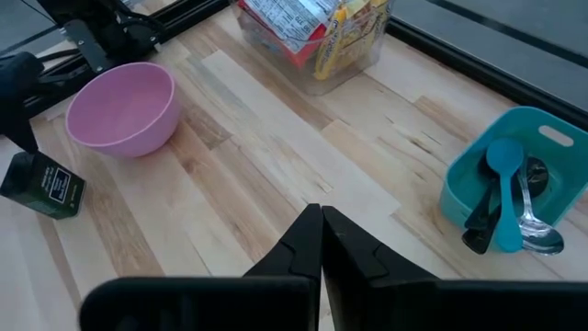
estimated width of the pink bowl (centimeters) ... 15
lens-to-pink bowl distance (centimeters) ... 45
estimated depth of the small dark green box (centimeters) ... 35
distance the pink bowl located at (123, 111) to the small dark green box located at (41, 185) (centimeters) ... 15
